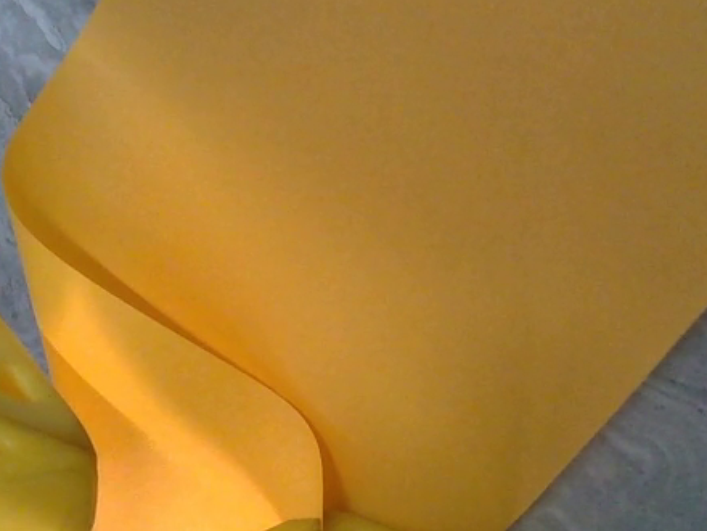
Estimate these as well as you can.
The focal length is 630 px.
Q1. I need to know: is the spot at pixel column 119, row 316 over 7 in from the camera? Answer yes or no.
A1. no

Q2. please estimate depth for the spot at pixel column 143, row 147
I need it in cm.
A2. 10.4 cm

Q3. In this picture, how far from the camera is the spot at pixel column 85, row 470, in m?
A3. 0.071 m

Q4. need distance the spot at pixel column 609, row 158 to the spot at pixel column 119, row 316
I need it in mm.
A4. 83 mm

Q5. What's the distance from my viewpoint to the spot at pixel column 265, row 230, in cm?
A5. 9.2 cm

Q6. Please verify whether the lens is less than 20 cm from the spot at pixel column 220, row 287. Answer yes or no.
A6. yes

